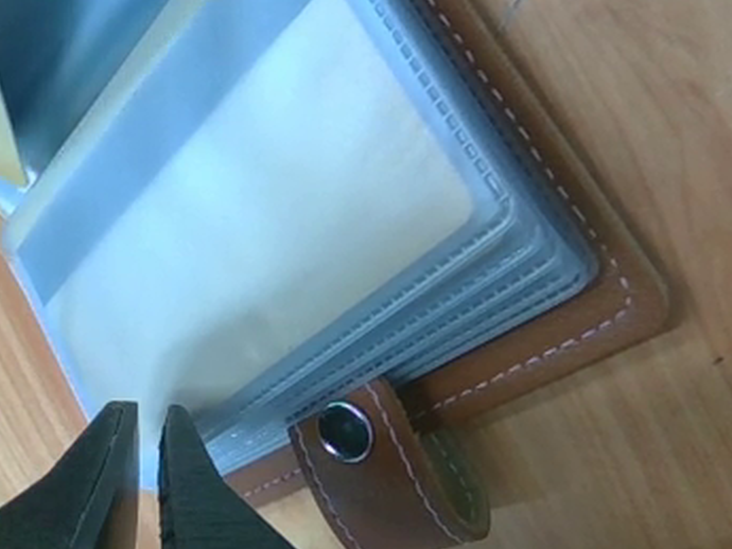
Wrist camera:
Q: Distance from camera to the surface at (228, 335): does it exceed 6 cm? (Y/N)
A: Y
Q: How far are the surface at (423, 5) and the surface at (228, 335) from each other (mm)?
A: The segment joining the surface at (423, 5) and the surface at (228, 335) has a length of 55 mm.
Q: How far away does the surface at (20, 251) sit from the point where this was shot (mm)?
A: From the lens, the surface at (20, 251) is about 167 mm away.
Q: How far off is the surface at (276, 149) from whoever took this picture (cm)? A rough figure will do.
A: Measured from the camera, the surface at (276, 149) is 13 cm away.
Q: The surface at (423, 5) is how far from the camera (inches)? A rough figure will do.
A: The distance from the camera to the surface at (423, 5) is 5 in.
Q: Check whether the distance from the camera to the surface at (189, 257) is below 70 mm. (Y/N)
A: N
